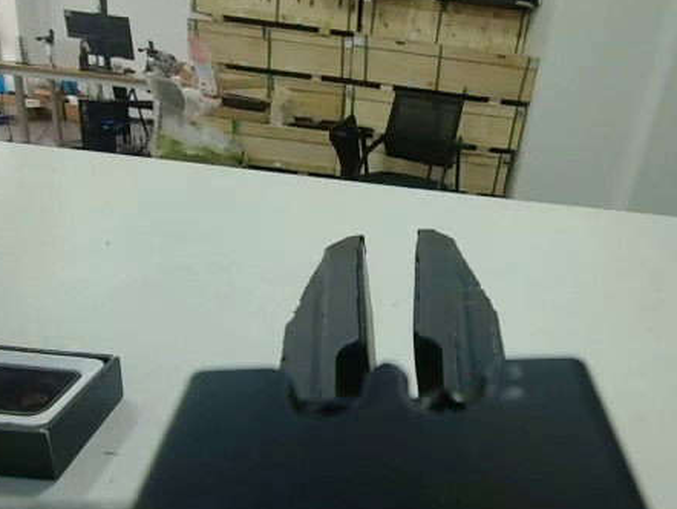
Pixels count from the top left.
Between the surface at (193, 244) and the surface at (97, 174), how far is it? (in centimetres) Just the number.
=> 28.5
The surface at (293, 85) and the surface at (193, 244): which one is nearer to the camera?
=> surface at (193, 244)
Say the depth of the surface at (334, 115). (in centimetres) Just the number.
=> 279.0
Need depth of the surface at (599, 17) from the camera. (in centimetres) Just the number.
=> 208.1
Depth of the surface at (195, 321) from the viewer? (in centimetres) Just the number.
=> 27.8
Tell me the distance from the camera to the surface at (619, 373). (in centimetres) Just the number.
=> 24.7
